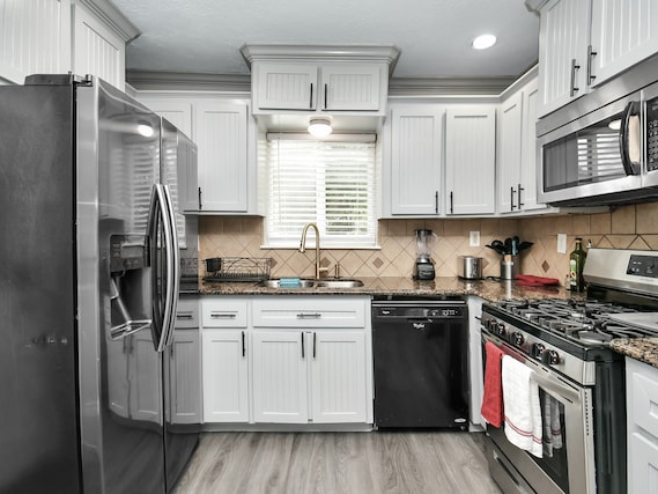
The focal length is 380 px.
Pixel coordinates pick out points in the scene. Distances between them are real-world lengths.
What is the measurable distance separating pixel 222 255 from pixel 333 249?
90cm

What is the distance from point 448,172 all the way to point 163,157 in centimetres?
193

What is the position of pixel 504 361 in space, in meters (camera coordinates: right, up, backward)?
(0.76, -0.50, -1.60)

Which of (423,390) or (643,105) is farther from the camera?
(423,390)

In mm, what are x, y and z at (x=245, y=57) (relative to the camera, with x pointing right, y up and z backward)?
(-569, 1303, -2611)

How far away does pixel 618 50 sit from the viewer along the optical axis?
143 centimetres

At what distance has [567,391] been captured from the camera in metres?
1.25

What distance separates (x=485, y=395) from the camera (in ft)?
5.85

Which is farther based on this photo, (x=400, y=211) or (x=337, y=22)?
(x=400, y=211)

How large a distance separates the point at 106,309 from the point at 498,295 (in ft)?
6.17

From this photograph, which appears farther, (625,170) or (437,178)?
(437,178)

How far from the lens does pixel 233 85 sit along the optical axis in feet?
9.76

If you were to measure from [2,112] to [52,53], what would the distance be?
56cm

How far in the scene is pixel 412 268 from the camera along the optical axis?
3.07 meters

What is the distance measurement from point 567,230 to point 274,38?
228 cm

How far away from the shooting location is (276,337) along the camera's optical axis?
2388 mm

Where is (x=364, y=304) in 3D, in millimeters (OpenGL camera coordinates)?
(229, -366, -2372)

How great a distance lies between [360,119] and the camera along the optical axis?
8.95ft

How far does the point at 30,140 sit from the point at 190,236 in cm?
89

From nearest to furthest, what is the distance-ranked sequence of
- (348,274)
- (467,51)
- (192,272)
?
1. (192,272)
2. (467,51)
3. (348,274)

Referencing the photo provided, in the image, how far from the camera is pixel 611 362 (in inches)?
46.1

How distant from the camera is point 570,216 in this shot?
2.39 meters

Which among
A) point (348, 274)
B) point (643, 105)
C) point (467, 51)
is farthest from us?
point (348, 274)
